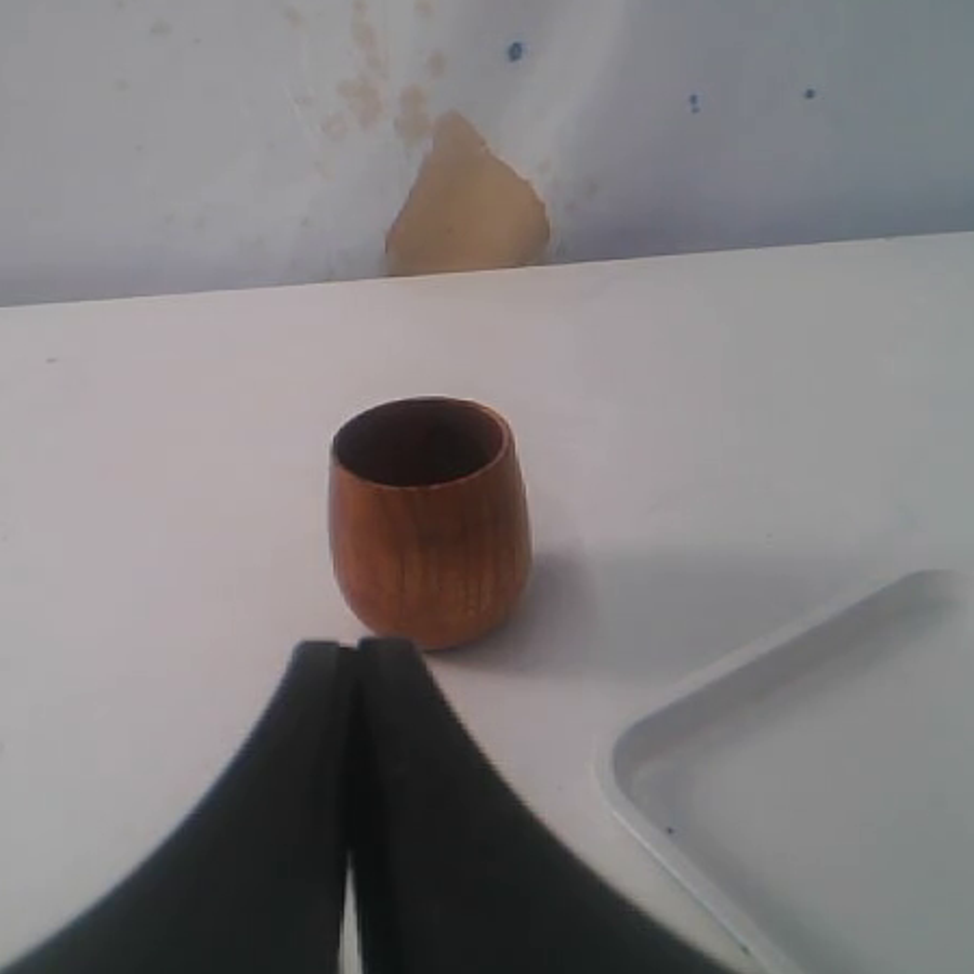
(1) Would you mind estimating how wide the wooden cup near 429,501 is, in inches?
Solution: About 2.8 in, judging by the image.
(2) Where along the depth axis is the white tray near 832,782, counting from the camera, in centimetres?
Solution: Around 32.4 cm.
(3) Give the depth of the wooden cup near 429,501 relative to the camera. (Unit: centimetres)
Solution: 35.7 cm.
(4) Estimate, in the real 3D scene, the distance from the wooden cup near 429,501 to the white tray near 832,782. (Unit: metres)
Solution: About 0.147 m.
